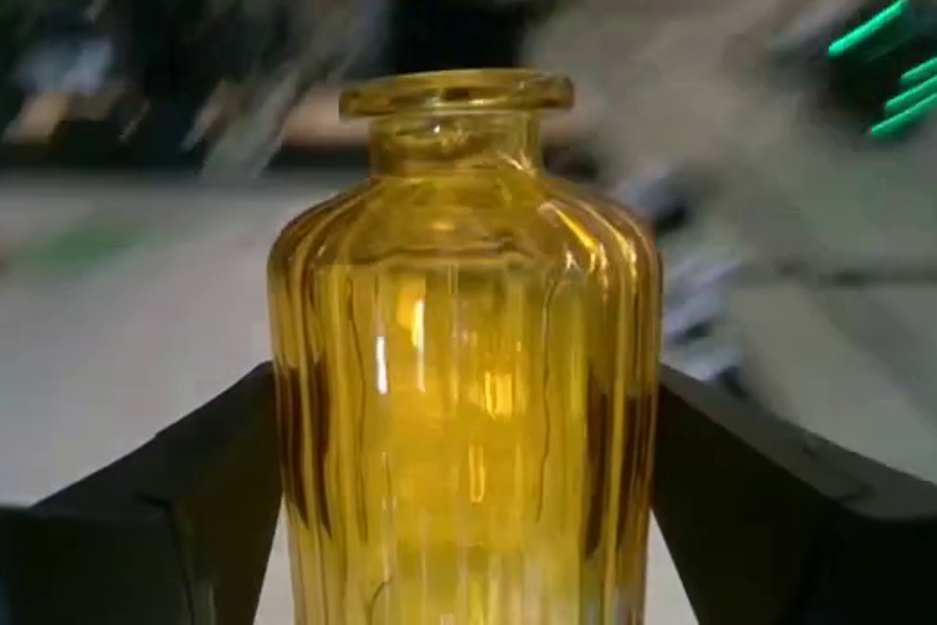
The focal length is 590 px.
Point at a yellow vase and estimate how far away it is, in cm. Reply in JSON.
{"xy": [465, 276], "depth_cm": 8.3}
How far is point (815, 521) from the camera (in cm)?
6.1
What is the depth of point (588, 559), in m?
0.092
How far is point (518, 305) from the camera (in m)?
0.083
